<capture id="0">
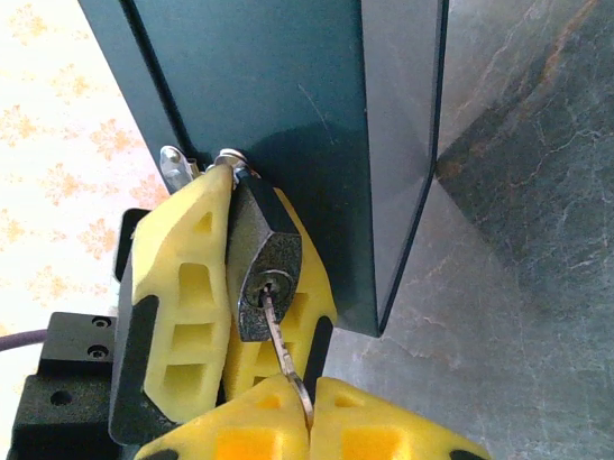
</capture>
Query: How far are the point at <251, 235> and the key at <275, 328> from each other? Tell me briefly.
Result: approx 2 centimeters
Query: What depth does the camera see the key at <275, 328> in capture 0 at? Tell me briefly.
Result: Roughly 10 centimeters from the viewpoint.
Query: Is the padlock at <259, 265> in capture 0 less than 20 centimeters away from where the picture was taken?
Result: Yes.
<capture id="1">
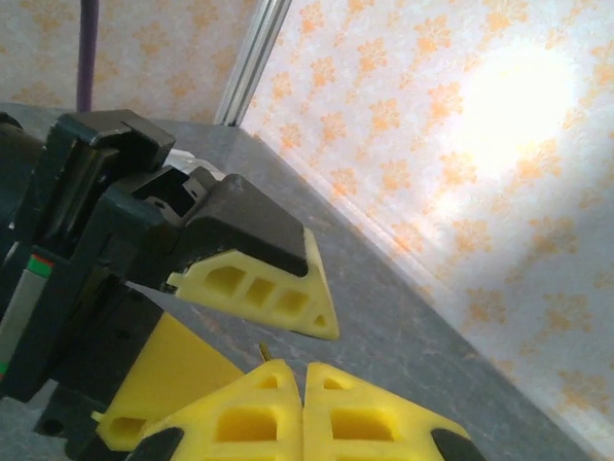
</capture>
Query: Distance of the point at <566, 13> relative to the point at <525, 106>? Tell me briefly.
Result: Around 10 centimeters.
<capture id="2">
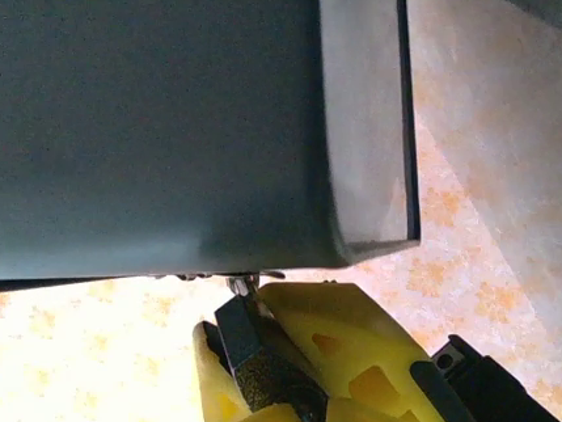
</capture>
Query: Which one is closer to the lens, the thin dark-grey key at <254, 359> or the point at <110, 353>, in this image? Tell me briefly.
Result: Looks like the thin dark-grey key at <254, 359>.
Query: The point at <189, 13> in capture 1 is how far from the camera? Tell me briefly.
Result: Roughly 63 centimeters from the viewpoint.
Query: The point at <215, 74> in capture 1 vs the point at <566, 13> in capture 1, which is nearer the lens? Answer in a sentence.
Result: I'd say the point at <566, 13> in capture 1.
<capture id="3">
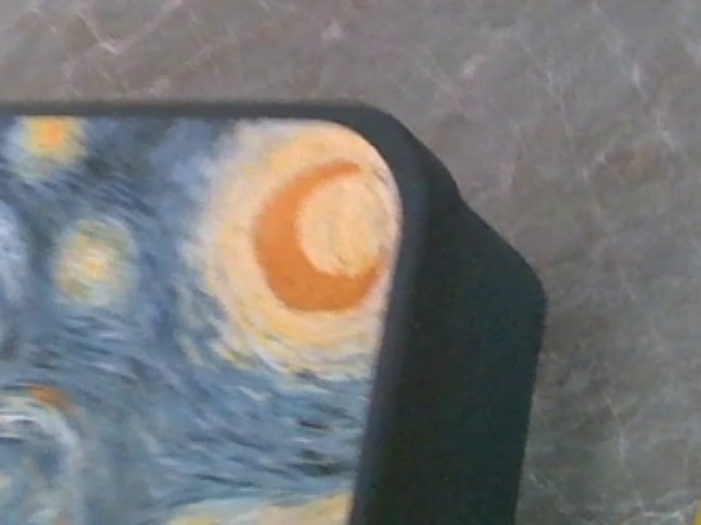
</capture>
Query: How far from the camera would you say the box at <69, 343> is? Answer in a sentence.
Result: It's 12 centimeters away.
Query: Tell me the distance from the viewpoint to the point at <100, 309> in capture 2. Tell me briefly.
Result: Around 79 centimeters.
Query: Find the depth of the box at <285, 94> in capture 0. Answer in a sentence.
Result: It's 10 centimeters away.
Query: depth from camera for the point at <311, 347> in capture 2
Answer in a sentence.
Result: Its depth is about 11 centimeters.
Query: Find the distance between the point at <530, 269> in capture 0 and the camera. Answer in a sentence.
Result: It's 17 centimeters away.
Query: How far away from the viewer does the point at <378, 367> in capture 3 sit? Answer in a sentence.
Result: The depth is 10 centimeters.
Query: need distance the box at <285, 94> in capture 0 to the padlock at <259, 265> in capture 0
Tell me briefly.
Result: Best guess: 4 centimeters.
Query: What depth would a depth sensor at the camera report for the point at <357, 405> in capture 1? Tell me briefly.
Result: Looks like 7 centimeters.
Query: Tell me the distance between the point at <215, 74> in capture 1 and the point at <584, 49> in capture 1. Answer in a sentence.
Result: It comes to 56 centimeters.
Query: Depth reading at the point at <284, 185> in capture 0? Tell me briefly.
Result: Looks like 12 centimeters.
